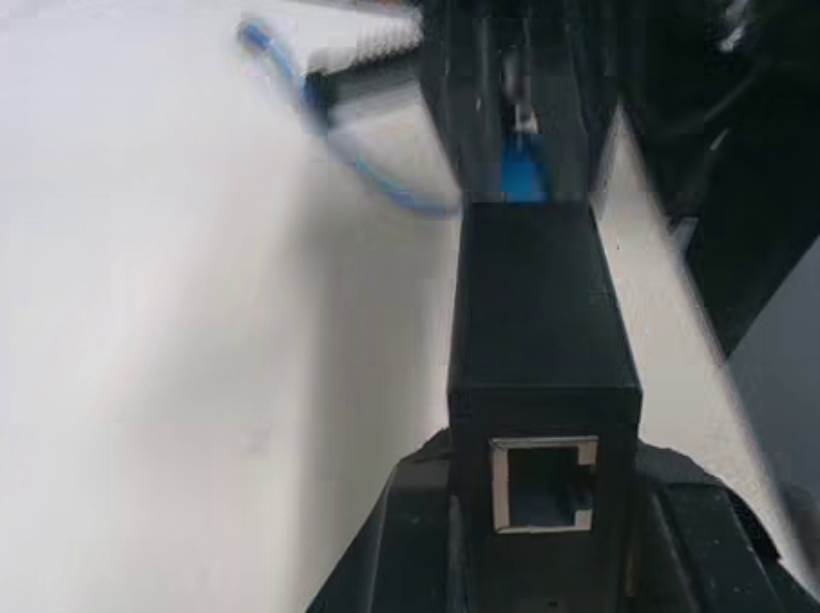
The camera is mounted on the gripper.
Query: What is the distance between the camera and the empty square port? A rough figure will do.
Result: approx. 8 centimeters
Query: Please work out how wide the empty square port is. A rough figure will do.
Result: approx. 1 centimeter
